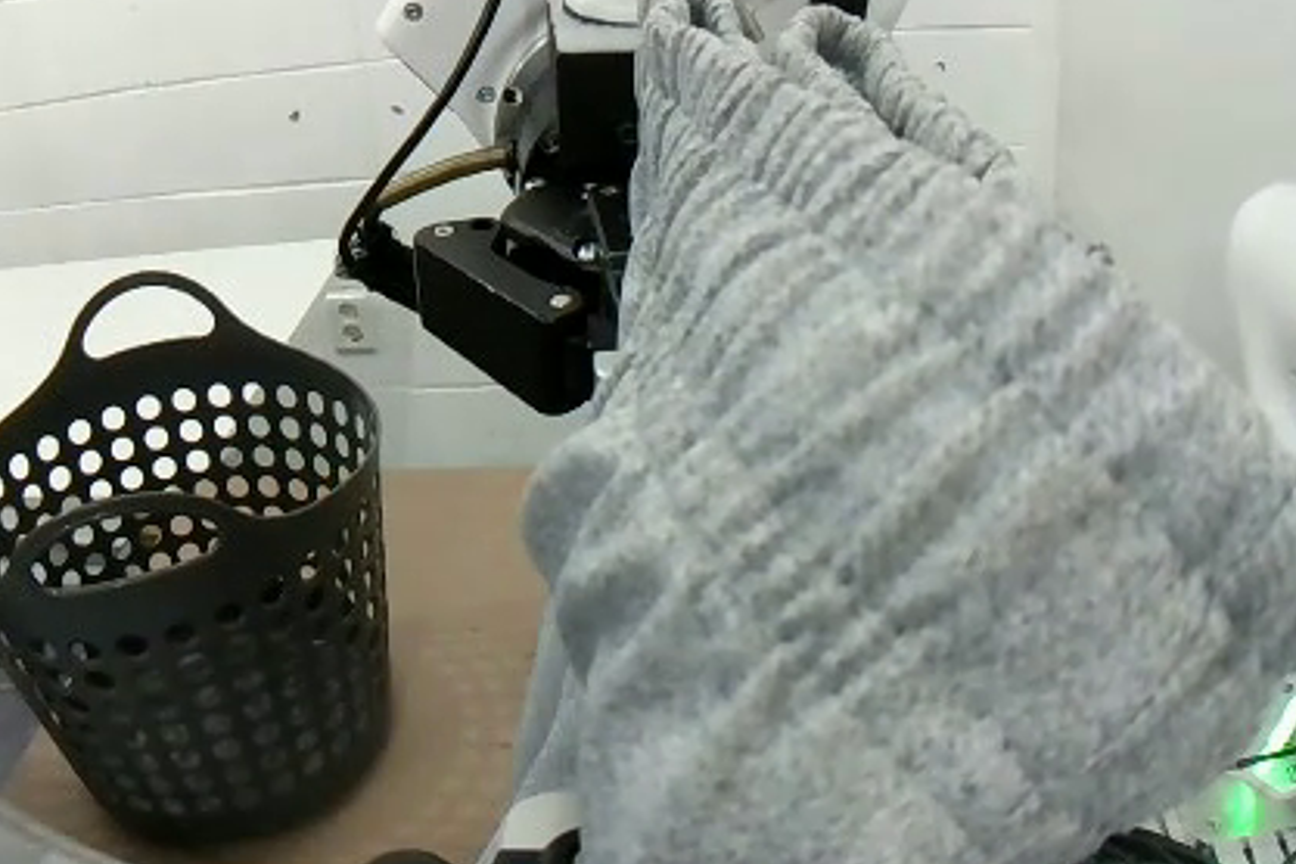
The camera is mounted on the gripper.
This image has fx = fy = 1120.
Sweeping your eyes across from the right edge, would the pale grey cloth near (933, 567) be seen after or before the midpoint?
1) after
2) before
2
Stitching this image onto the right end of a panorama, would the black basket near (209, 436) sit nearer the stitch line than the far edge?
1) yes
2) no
1
